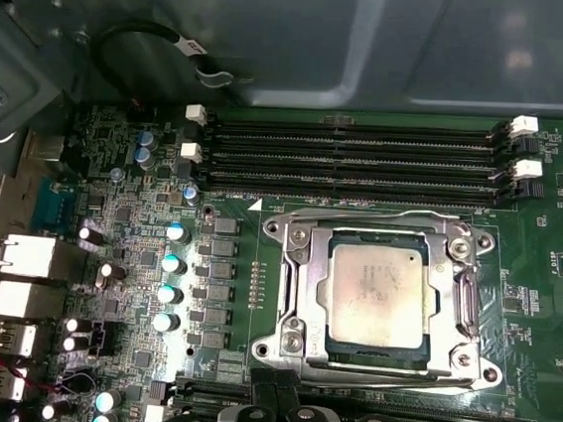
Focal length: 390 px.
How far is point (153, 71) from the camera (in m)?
0.183
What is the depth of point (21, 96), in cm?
14.8
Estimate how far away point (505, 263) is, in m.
0.171
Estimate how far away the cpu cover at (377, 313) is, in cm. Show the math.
Physical size ≈ 7.5 cm
Edge pixels: (376, 388), (379, 214)
Size in pixels = √((379 − 376)² + (388 − 214)²) = 174 px
Distance from the camera = focal length × physical size / size in pixels = 390 × 7.5 / 174 = 16.8 cm
